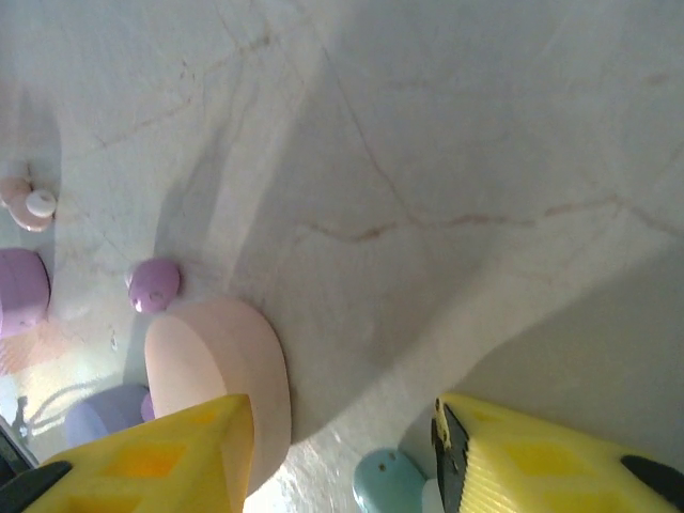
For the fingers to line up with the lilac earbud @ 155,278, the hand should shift 6.2 cm to the left.
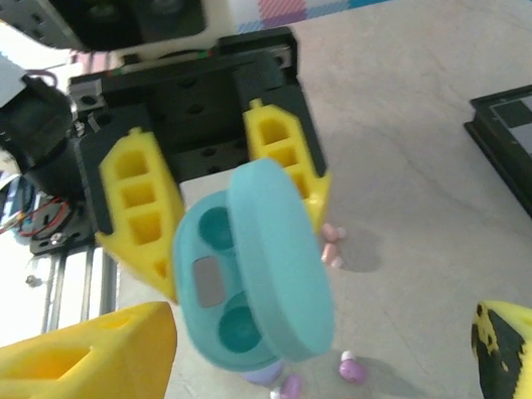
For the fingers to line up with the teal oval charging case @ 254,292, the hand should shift 1.7 cm to the left.
